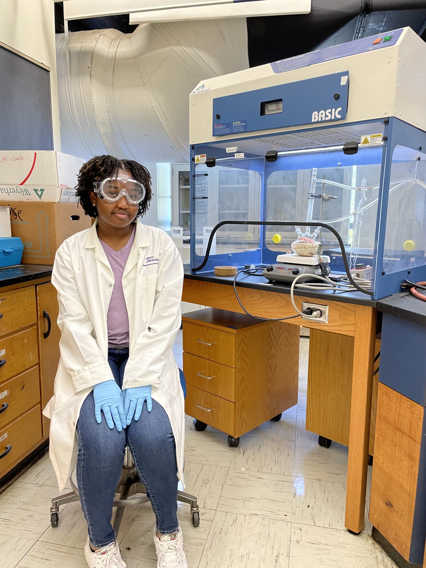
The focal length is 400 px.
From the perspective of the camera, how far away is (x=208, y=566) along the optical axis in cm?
130

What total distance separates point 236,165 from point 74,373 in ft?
4.31

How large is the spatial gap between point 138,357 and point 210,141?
1.02 m

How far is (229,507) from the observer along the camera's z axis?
1568 millimetres

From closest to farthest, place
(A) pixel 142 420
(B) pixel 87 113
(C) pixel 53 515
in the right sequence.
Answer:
(A) pixel 142 420 < (C) pixel 53 515 < (B) pixel 87 113

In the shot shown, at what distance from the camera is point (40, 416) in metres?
1.82

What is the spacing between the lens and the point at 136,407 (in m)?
1.23

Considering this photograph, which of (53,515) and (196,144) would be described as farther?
(196,144)

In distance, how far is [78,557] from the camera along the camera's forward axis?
1.34 meters

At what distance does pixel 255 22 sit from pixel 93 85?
1075mm

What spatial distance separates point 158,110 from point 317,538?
240 cm

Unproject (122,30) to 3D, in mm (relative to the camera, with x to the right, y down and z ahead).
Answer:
(-728, -2035, 3213)

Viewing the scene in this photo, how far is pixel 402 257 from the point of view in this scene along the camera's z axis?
5.05 feet

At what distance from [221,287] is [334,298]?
0.56 m

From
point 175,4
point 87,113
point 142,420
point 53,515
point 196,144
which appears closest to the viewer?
point 142,420

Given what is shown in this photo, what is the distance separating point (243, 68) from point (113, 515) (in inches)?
94.8

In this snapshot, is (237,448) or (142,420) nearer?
(142,420)

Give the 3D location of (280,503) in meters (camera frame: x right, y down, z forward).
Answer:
(0.27, 0.87, 1.60)

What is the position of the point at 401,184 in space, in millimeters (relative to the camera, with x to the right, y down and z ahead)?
(691, -366, 1467)

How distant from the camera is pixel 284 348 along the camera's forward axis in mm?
2158

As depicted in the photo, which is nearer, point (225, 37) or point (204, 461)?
point (204, 461)

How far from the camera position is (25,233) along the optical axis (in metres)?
2.04

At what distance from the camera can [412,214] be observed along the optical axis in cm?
160
